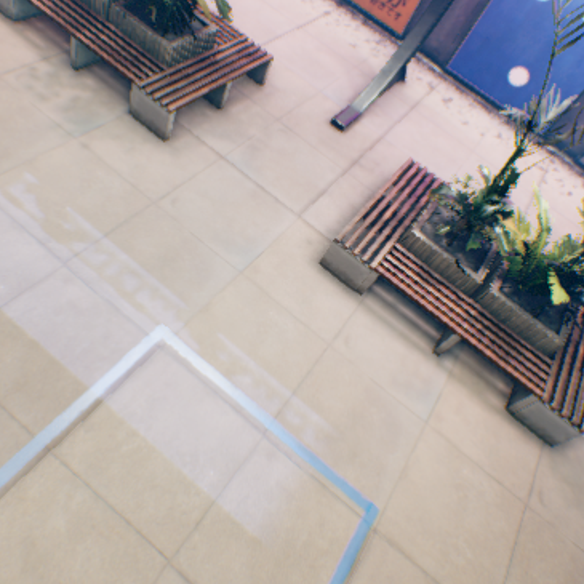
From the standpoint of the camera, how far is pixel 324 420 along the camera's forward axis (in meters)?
6.07

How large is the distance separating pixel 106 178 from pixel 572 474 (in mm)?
7275

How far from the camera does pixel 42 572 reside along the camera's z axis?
175 inches

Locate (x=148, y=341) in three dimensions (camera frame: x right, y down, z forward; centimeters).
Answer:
(-162, 54, 581)

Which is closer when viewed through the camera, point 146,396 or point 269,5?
point 146,396

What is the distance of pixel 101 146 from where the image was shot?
7.06 metres

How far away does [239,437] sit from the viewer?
561 cm

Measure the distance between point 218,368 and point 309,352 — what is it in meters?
1.19

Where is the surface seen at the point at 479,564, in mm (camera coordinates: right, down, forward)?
(2031, 2927, 5821)

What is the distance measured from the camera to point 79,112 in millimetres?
7241

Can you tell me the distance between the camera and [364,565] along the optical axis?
5387 mm

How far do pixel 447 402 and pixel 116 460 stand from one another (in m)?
4.10

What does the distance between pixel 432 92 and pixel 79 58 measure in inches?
290

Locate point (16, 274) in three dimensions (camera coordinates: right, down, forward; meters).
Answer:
(-3.07, -0.21, 5.69)

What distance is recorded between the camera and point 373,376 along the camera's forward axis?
21.7 ft

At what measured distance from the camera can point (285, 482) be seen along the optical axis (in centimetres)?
554

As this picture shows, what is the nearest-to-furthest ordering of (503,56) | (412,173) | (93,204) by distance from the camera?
(93,204)
(412,173)
(503,56)

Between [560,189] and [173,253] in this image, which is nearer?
[173,253]

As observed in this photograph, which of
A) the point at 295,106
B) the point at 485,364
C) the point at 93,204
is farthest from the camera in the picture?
the point at 295,106

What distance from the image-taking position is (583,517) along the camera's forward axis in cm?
660

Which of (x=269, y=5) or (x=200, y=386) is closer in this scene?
(x=200, y=386)

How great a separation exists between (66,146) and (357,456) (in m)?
5.50

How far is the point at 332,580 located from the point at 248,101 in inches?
281
